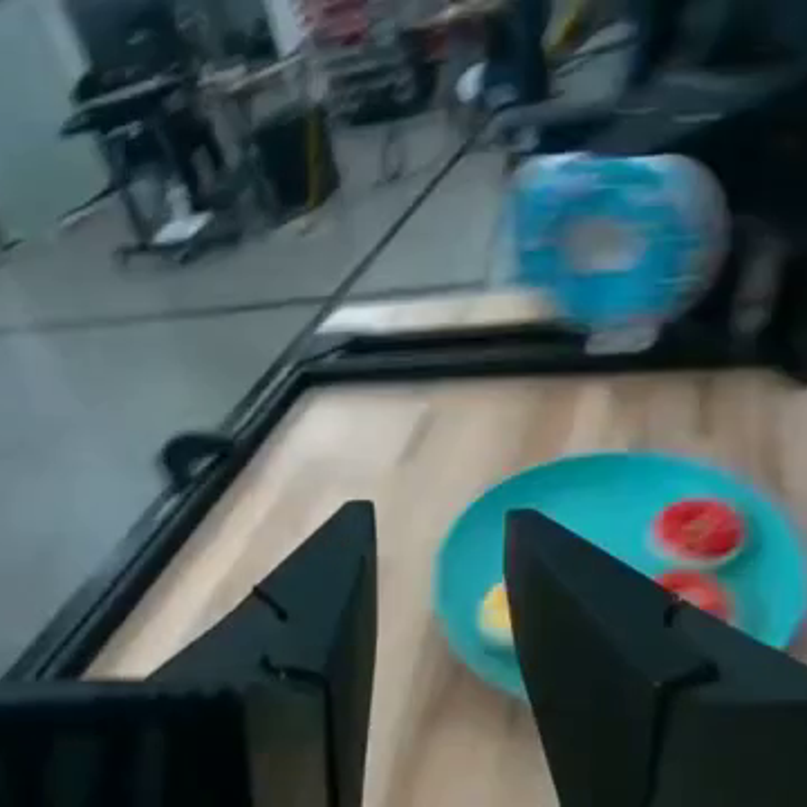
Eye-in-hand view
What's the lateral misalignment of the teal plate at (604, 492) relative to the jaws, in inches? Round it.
right: 5 in
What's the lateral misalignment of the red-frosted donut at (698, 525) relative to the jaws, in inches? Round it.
right: 7 in
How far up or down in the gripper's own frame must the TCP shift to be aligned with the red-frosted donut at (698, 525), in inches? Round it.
down: 6 in
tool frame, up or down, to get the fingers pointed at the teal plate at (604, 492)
down
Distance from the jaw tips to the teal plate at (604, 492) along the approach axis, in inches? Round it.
13 in
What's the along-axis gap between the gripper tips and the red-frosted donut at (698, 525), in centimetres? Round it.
27 cm
